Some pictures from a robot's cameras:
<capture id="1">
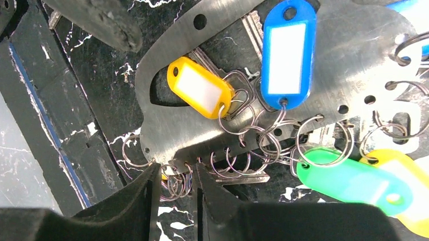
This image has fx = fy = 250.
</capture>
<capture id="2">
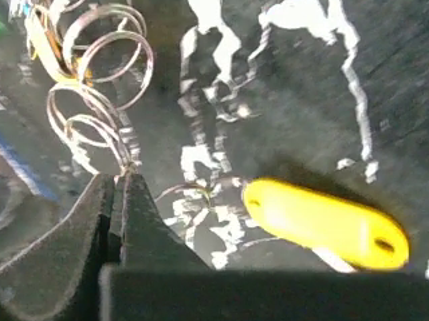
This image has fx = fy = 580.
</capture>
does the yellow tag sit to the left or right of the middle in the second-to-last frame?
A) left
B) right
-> B
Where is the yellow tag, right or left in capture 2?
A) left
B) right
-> B
